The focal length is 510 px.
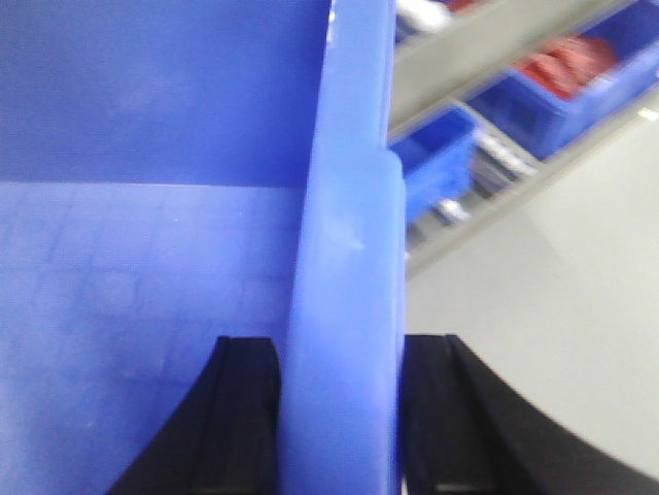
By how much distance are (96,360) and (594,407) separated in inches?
46.63

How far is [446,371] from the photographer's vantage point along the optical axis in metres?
0.10

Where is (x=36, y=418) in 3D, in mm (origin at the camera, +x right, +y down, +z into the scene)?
(-145, 95, 258)

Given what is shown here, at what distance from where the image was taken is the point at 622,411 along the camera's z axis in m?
1.15

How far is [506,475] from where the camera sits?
0.07 meters

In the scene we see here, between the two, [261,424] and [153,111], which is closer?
[261,424]

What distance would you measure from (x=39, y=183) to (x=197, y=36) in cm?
17.5

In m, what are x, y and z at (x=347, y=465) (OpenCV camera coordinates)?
(0.004, 0.040, 0.086)

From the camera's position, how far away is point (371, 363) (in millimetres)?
96

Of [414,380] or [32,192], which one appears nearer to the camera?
[414,380]

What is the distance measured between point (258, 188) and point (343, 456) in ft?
0.82

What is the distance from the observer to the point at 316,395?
0.09m

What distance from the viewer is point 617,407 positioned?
1.15 meters

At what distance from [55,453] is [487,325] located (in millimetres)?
1091

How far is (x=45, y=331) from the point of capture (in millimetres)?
283

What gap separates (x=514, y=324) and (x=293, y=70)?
111.2cm

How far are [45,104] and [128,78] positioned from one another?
0.05 meters

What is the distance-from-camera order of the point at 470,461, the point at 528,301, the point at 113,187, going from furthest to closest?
the point at 528,301, the point at 113,187, the point at 470,461

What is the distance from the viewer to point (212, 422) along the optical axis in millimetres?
83

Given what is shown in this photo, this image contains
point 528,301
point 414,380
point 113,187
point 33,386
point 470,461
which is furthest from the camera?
point 528,301

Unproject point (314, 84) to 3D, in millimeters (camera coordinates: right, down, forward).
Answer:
(-5, -68, 239)

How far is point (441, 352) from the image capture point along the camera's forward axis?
102 millimetres

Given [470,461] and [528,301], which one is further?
[528,301]
